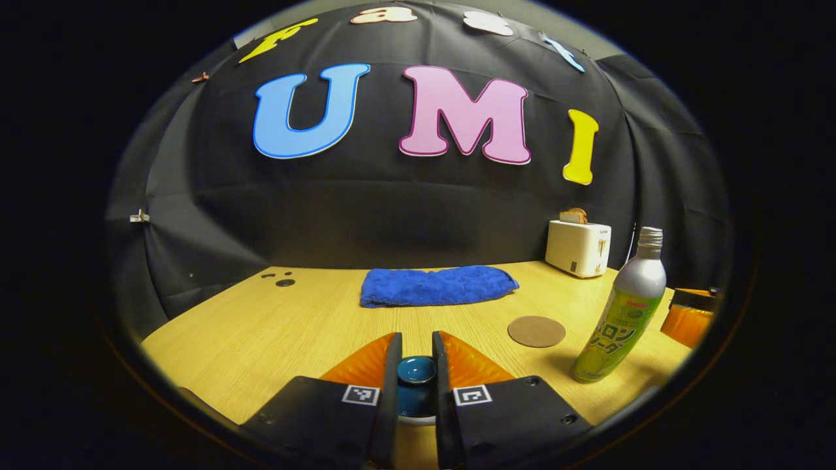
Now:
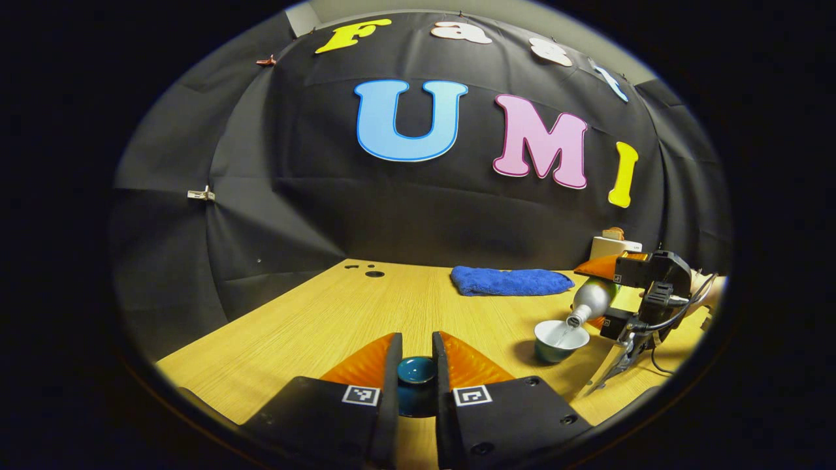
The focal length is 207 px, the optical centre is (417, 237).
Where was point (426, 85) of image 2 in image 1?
[324, 72]
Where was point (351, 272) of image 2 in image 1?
[263, 282]
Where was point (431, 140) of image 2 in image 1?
[324, 129]
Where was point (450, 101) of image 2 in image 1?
[347, 84]
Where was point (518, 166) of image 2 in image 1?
[432, 144]
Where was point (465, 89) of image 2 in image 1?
[367, 68]
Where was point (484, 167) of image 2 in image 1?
[391, 150]
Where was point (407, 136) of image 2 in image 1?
[300, 129]
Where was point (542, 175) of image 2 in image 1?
[467, 151]
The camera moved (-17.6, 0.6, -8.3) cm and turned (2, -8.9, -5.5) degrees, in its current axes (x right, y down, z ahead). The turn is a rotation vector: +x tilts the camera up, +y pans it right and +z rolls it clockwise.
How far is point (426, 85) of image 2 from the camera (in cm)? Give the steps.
Same point in image 1: (324, 72)
Lens distortion: too large to triangulate
Depth by eye ≈ 47.8 cm
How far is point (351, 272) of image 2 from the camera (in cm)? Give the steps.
Same point in image 1: (263, 282)
Lens distortion: too large to triangulate
Depth by eye ≈ 56.2 cm
